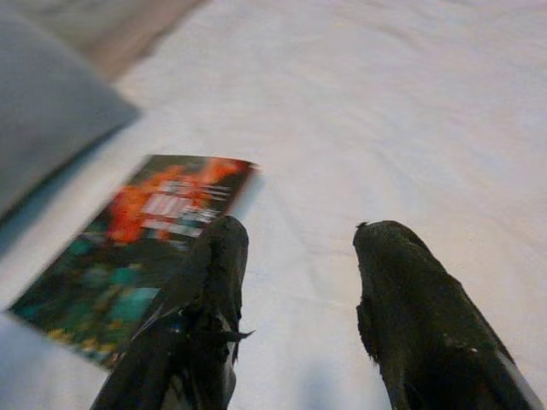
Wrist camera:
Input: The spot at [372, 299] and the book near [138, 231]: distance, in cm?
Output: About 27cm, straight-line.
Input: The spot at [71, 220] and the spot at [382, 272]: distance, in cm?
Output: About 35cm, straight-line.
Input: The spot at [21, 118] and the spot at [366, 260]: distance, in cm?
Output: About 41cm, straight-line.
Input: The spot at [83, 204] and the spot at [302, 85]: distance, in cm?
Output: About 28cm, straight-line.
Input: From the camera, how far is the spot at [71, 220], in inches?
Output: Maybe 14in.
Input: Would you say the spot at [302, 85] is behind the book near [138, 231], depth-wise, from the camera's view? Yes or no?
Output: Yes.
